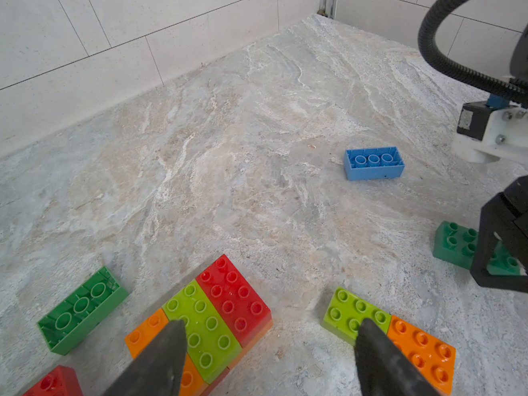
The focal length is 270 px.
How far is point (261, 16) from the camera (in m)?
0.60
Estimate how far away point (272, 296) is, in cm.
25.2
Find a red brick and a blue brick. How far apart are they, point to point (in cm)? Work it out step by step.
Red brick: at (50, 385), depth ~ 18.5 cm
Blue brick: at (374, 164), depth ~ 31.9 cm
Difference across the image ~ 31.1 cm
Depth difference = 31.9 - 18.5 = 13.4 cm
Straight-line distance = sqrt(difference across the image**2 + depth difference**2) = sqrt(31.1**2 + 13.4**2) = 33.9 cm
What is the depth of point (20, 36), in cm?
36.8
